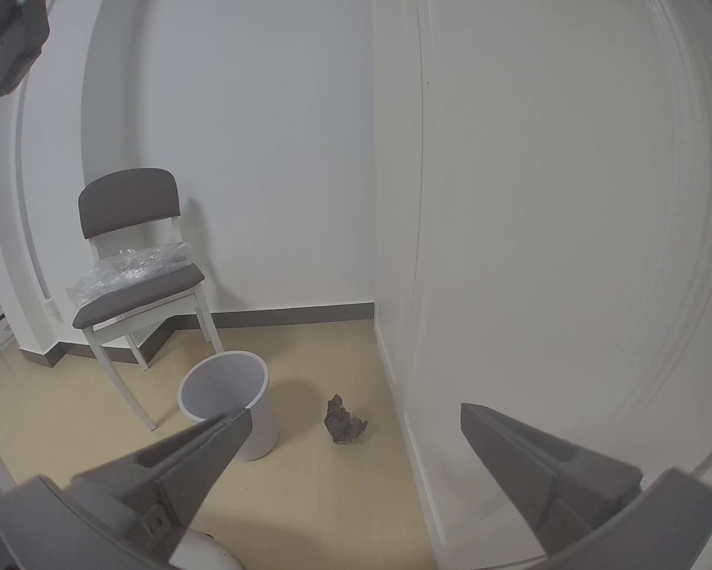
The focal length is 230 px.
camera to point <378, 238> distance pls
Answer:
About 689 millimeters from the camera.
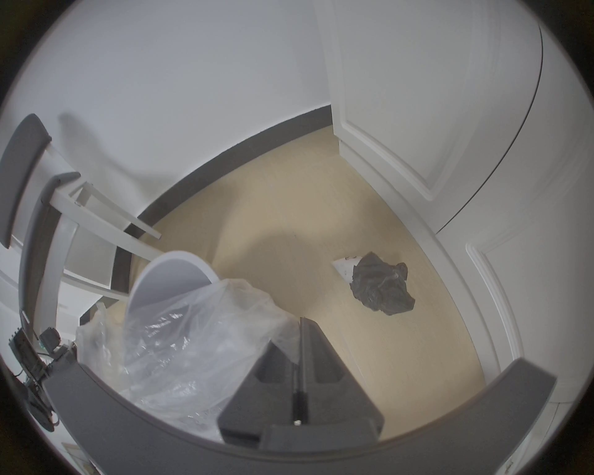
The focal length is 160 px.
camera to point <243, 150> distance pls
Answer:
About 563 millimeters from the camera.
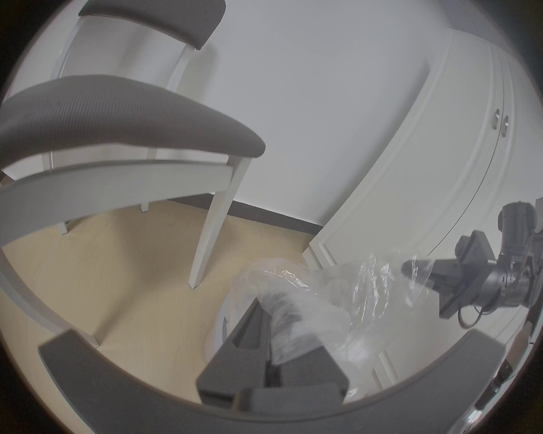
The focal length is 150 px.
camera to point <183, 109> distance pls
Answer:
About 89 millimeters from the camera.
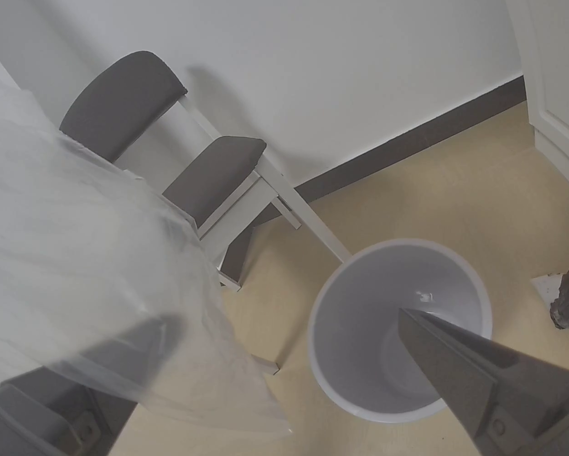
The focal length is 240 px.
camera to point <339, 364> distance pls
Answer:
About 320 millimeters from the camera.
